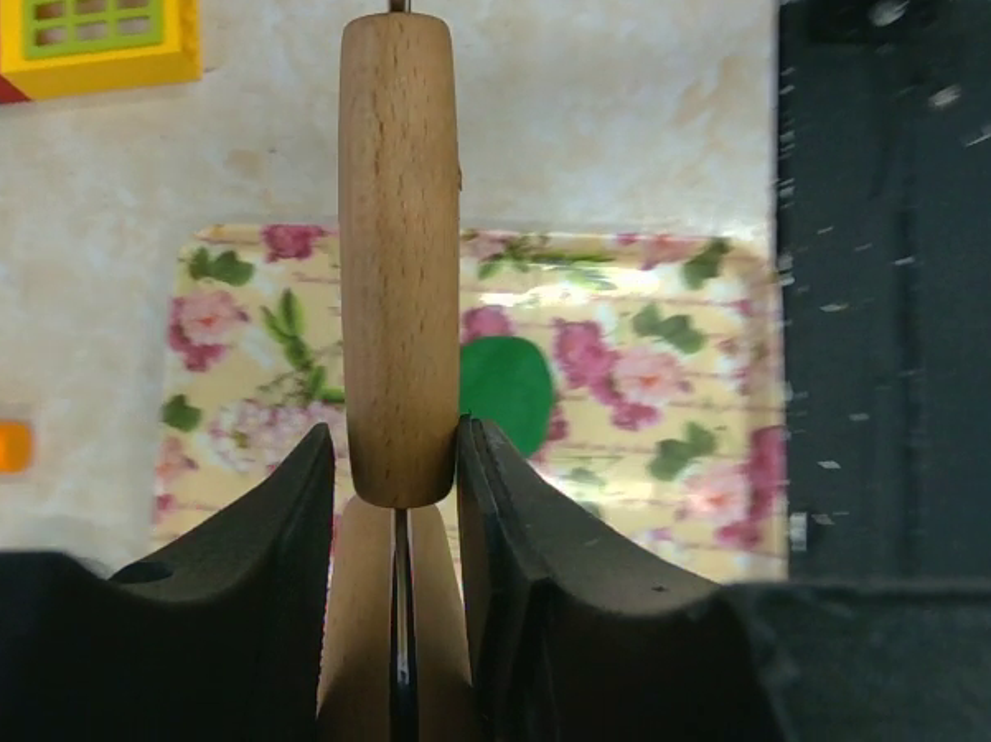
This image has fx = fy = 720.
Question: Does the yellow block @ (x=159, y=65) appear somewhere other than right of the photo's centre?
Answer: yes

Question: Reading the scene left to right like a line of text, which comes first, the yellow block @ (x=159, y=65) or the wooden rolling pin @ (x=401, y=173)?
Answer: the yellow block

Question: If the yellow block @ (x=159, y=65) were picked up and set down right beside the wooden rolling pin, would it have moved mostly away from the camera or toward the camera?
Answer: toward the camera

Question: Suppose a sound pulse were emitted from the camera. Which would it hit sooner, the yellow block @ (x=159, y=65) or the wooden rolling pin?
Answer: the wooden rolling pin

